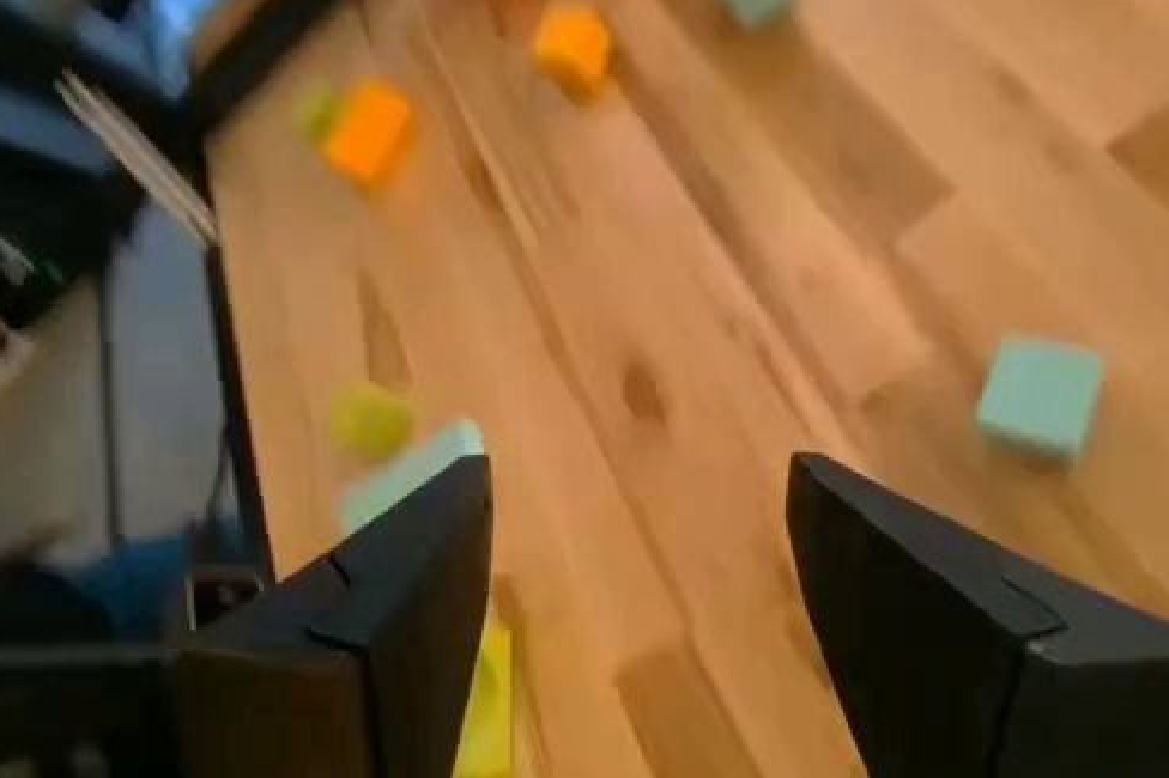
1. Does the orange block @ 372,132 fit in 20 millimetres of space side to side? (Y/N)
N.
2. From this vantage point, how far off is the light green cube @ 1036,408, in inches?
Maybe 9.6 inches.
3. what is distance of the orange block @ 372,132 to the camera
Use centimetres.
50.7 centimetres or so.
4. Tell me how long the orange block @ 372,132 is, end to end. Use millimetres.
I'd say 63 millimetres.
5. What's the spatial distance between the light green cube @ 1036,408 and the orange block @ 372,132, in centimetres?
41.5 centimetres or so.
